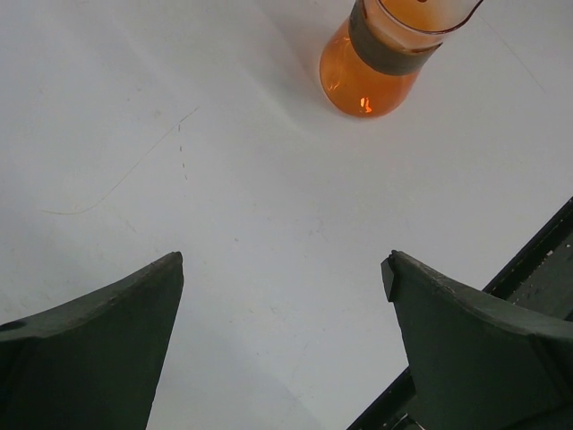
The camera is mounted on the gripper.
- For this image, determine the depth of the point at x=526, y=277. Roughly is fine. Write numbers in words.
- thirty-four centimetres
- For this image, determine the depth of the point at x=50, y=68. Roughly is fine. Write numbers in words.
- thirty-one centimetres
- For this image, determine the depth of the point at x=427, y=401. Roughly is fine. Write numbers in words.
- eleven centimetres
